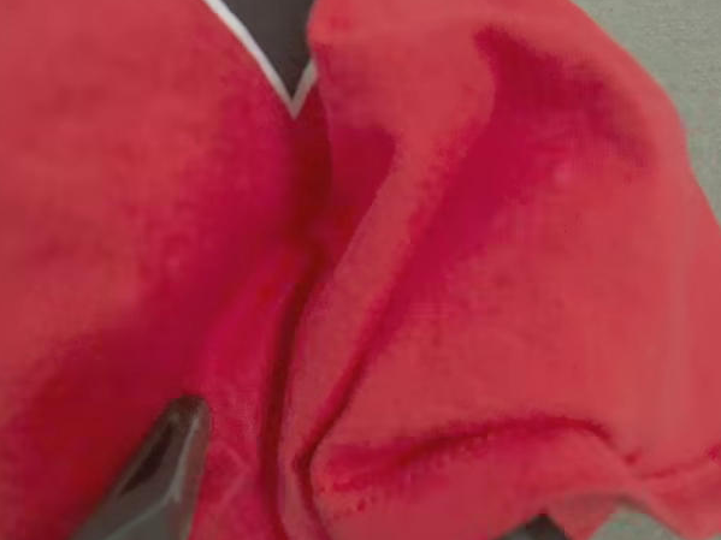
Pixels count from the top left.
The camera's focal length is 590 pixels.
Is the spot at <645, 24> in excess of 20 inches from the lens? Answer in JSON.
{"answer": false}
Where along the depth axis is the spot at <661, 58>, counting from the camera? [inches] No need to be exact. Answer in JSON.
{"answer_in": 9}
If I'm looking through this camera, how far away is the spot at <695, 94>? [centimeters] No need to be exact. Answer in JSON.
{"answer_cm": 21}
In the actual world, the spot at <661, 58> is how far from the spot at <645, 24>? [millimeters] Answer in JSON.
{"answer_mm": 17}
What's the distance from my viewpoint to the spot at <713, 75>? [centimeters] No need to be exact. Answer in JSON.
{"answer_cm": 22}
